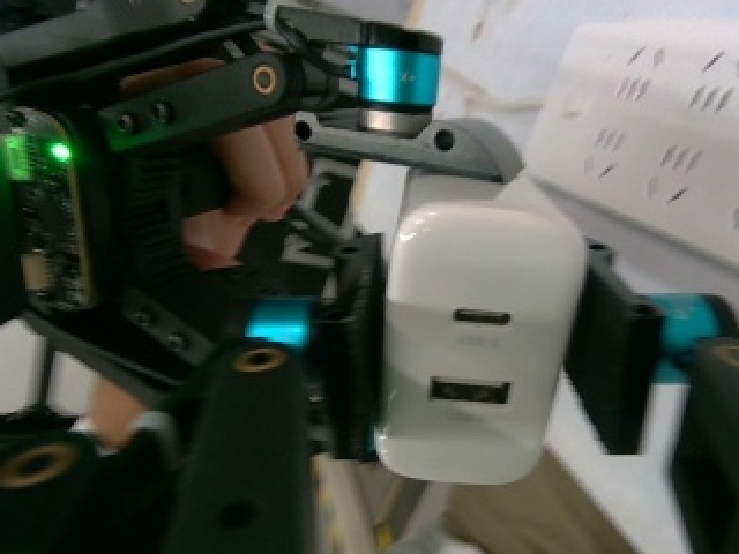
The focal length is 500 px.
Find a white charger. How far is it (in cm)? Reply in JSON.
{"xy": [486, 259], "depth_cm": 8.4}
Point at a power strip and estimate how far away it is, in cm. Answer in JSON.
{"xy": [721, 132], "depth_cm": 19.2}
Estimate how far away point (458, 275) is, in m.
0.09
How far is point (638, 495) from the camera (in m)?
0.23
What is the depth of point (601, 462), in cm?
24.7
